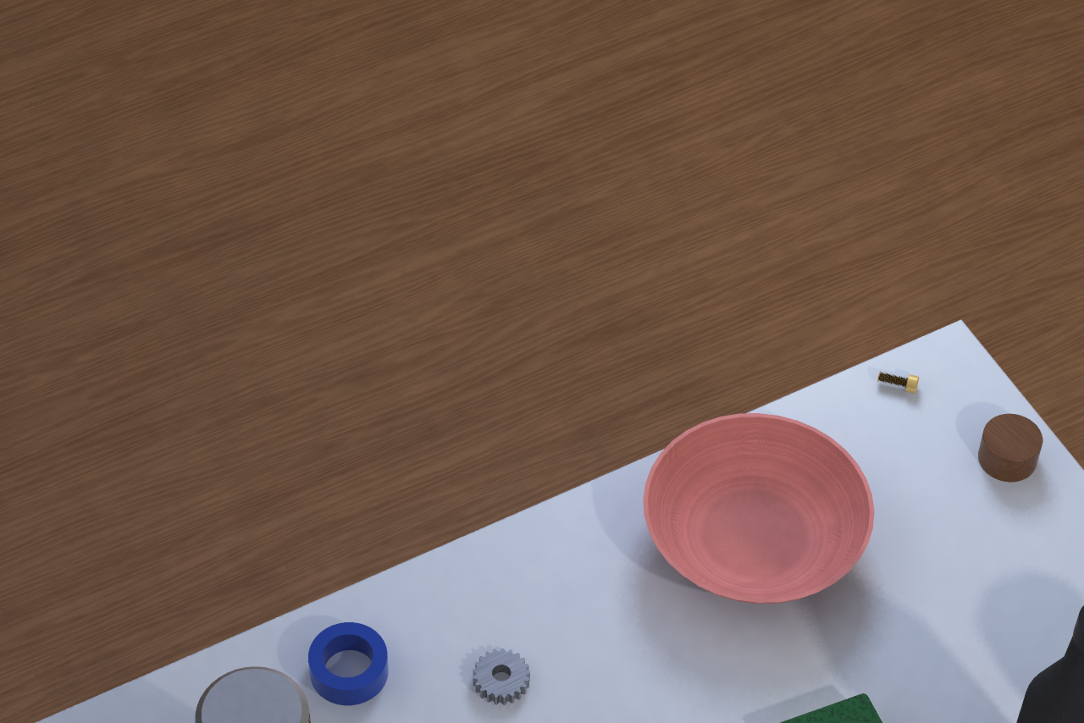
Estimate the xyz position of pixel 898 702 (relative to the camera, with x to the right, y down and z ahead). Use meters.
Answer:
(0.226, 0.217, 1.681)

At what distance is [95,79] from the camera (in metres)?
2.850

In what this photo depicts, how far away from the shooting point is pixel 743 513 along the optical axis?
5.788 feet

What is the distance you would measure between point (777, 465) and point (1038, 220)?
105.0 cm

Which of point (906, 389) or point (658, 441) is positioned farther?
point (658, 441)

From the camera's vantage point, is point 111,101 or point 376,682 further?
point 111,101

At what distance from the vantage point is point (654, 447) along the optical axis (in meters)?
2.557

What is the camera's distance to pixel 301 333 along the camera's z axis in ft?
8.653

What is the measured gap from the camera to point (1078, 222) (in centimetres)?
274.2

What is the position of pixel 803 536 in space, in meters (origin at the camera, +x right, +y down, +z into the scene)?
(0.173, 0.116, 1.754)

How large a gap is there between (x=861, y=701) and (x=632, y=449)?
920mm

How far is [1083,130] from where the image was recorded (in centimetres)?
282.2

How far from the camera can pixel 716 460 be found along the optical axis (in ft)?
5.829

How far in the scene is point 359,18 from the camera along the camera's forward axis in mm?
2912

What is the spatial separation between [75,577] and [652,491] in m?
0.884

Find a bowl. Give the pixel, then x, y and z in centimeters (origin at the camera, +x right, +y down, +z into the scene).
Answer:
(758, 508), at (14.4, 9.8, 176.7)

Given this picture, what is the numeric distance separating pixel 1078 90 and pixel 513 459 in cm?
78.5

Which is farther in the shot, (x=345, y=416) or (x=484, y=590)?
(x=345, y=416)

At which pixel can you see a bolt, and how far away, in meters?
(900, 381), 1.829 meters
